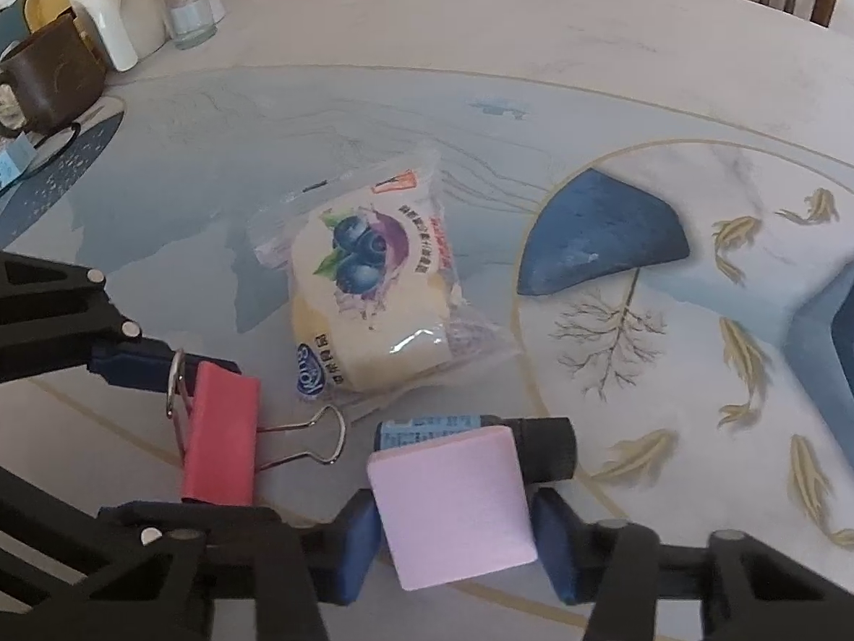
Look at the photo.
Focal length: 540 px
Does moving the pink binder clip to the image centre require decreasing its x-coordinate? Answer: no
A hand reaching in from which edge of the photo is more likely to knock the pink binder clip, left or right? Answer: left
